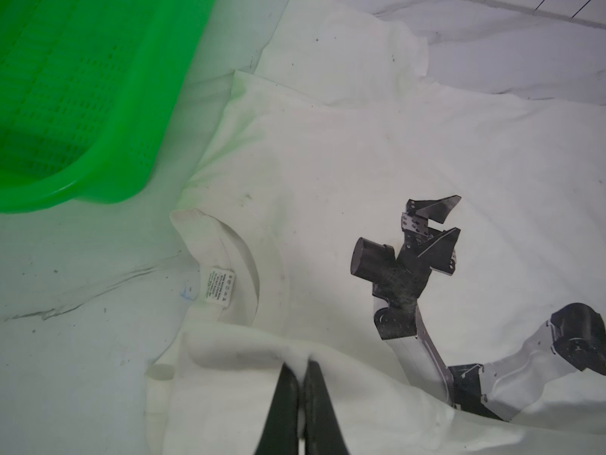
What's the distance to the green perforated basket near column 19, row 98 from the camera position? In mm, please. 248 mm
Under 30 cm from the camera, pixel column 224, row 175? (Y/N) Y
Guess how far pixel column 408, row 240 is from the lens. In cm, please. 25.2 cm
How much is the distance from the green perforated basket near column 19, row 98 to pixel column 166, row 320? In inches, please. 10.2 in
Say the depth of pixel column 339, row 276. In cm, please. 23.9 cm
